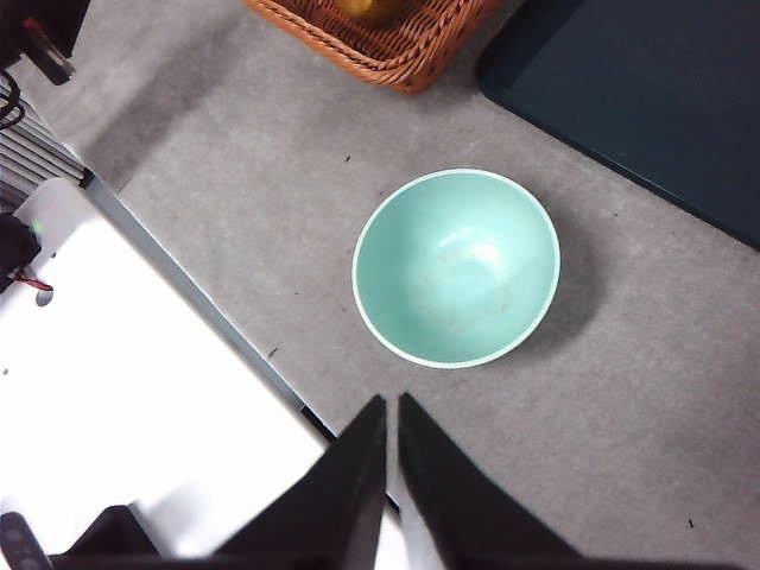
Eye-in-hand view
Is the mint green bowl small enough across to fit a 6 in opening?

Yes.

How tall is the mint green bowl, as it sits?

I'd say 2.0 in.

